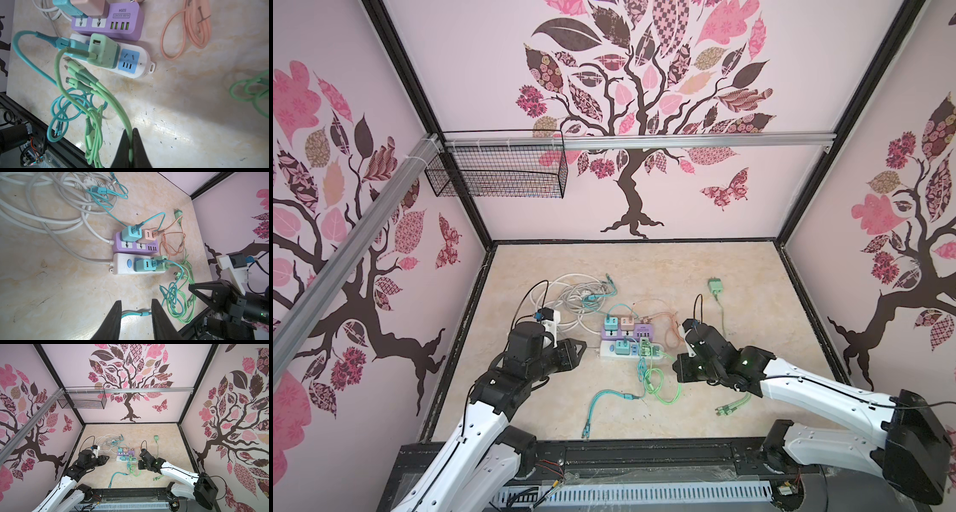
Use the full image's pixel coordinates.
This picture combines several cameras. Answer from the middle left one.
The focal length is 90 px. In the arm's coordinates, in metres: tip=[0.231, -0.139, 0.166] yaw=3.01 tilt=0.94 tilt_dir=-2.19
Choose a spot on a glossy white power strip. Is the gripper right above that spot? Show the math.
Glossy white power strip: pixel (122, 265)
Going straight down, the gripper lands at: (97, 295)
Error right in the image ≈ 0.045 m
Error up in the image ≈ 0.065 m
Image right, in the arm's axes = (cos(yaw), sin(yaw)) = (cos(3.01), sin(3.01)) = (-0.991, 0.131)
Image up, in the arm's axes = (-sin(yaw), cos(yaw)) = (-0.131, -0.991)
Move = error right * image right + error up * image up = 0.045 * (-0.991, 0.131) + 0.065 * (-0.131, -0.991) = (-0.053, -0.059) m
Goal = tip + move = (0.231, -0.139) + (-0.053, -0.059) = (0.178, -0.198) m
Distance to move = sqrt((-0.053)^2 + (-0.059)^2) = 0.079 m
Lined up (within 0.02 m)? 0.079 >= 0.02, so no
